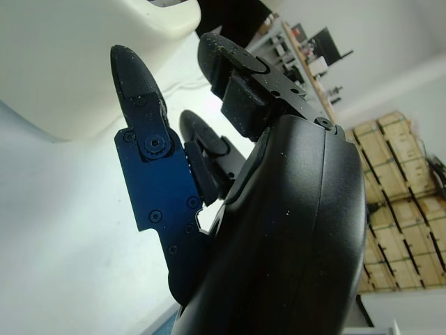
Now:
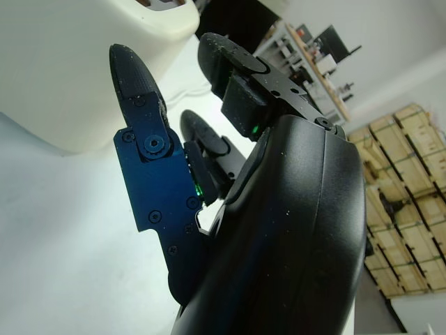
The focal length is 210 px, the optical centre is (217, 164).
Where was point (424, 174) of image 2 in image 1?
[400, 180]
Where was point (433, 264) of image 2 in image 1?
[403, 264]
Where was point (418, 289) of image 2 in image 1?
[387, 287]
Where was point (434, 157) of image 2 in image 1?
[411, 164]
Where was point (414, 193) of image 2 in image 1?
[390, 197]
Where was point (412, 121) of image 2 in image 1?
[394, 128]
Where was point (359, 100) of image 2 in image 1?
[346, 104]
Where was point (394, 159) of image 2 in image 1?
[373, 163]
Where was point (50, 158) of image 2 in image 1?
[40, 143]
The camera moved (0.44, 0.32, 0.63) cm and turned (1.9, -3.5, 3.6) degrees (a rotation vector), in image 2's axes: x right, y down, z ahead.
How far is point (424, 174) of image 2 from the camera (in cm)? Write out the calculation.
Match in image 1: (400, 180)
Lens distortion: small
Corrected for the turn = (400, 180) rotated by (-1.9, 3.5, -3.6) degrees = (425, 176)
Disparity in y = 176 - 174 = 2 px, too small to triangulate
Estimated depth ≈ 237.2 cm
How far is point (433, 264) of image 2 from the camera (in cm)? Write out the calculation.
Match in image 1: (403, 264)
Lens distortion: too large to triangulate
Estimated depth ≈ 236.0 cm
